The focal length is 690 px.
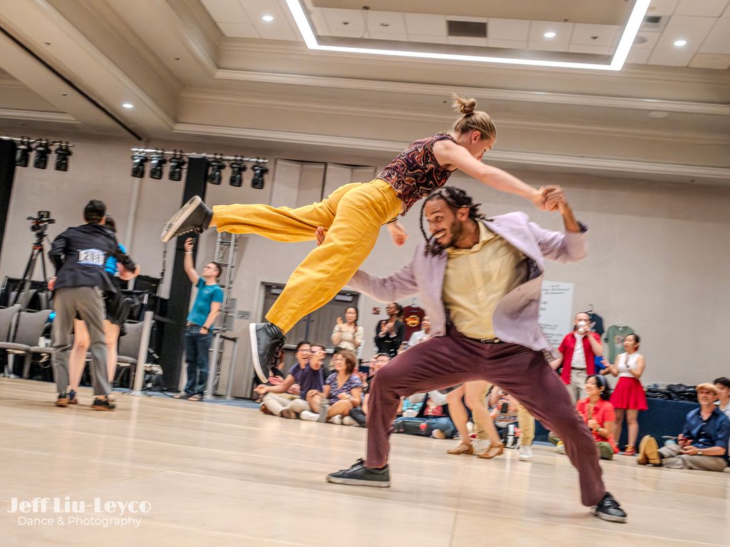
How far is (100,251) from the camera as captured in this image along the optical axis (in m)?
4.80

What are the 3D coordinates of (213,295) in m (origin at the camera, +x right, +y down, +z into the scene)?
(-1.93, 0.28, 8.85)

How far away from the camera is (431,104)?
35.0ft

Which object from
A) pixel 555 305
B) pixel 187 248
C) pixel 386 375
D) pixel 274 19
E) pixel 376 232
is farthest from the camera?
pixel 555 305

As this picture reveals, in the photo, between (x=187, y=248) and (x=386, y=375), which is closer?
(x=386, y=375)

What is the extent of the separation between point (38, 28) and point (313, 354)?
5060mm

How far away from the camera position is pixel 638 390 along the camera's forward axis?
858 centimetres

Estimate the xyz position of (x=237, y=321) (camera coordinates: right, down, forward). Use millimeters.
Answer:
(-2153, 812, 11672)

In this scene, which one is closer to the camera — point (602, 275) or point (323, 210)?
point (323, 210)

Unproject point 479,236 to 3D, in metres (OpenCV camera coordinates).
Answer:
(0.45, -0.15, 2.71)

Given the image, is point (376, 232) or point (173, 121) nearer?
point (376, 232)

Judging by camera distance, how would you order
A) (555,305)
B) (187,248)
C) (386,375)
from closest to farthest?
1. (386,375)
2. (187,248)
3. (555,305)

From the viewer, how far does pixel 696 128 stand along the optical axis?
10349mm

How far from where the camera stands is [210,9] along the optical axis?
9.06 metres

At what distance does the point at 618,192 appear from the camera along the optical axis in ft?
37.2

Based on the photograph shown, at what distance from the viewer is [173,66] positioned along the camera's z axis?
10315 millimetres

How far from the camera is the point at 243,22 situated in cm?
932

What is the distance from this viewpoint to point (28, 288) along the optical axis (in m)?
10.8

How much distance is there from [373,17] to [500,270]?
686cm

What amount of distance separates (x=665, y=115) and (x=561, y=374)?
411cm

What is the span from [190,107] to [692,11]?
24.4 feet

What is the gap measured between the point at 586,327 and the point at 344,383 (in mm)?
3281

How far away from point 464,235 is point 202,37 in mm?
7989
